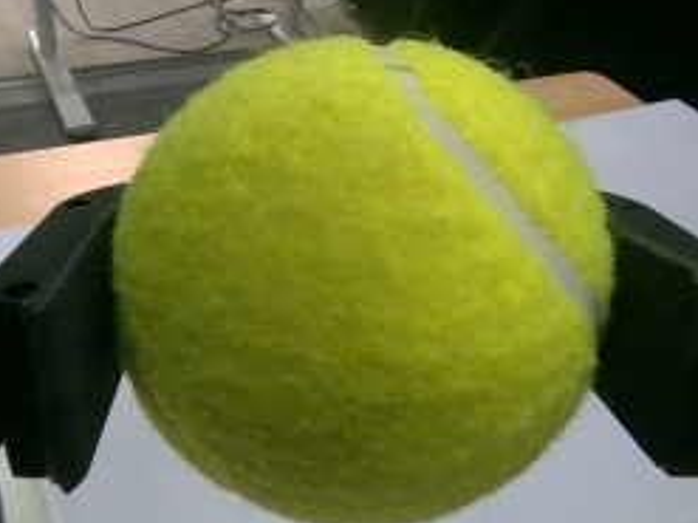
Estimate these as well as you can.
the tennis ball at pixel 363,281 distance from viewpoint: 0.05m.
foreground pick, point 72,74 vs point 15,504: Point 15,504.
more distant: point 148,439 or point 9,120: Point 9,120.
